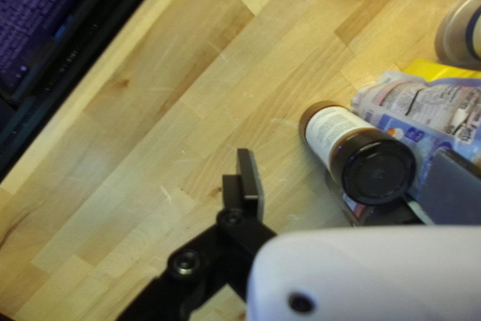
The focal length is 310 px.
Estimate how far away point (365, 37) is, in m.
0.260
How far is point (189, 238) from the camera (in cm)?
33.5
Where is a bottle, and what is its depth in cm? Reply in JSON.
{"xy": [369, 162], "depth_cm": 18.4}
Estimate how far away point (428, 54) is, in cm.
26.5
